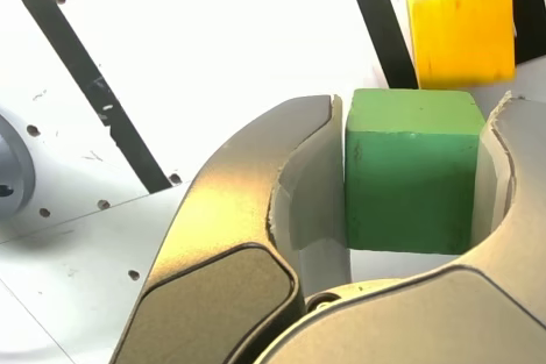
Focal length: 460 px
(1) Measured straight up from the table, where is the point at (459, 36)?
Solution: Approximately 8.1 cm.
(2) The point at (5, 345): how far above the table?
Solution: Approximately 0.0 cm.
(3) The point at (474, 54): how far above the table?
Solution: Approximately 8.1 cm.
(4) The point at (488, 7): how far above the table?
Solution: Approximately 8.0 cm.
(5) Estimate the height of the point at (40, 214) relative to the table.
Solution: Approximately 0.0 cm.
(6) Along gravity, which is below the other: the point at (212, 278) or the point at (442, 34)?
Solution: The point at (442, 34).
